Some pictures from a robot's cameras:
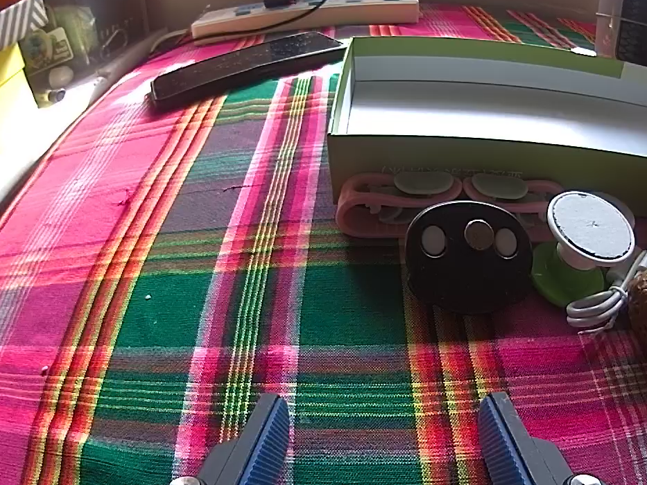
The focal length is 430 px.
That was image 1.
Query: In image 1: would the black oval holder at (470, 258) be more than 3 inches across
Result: no
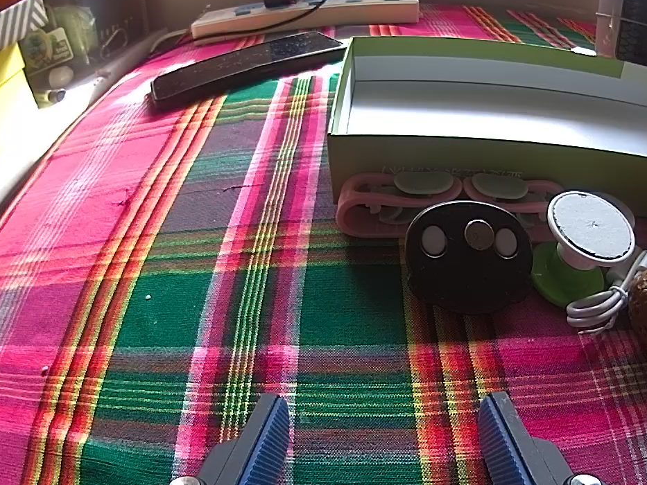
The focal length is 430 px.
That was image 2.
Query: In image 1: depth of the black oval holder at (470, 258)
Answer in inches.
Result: 5.6 inches
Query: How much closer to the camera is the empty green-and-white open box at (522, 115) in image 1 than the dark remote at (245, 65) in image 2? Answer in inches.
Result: 1.7 inches
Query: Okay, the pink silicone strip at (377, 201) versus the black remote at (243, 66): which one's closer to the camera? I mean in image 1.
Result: the pink silicone strip
